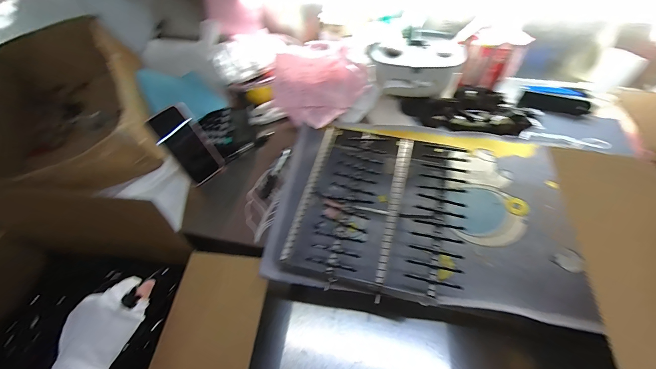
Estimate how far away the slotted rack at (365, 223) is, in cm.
54.6
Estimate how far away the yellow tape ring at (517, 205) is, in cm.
56.5
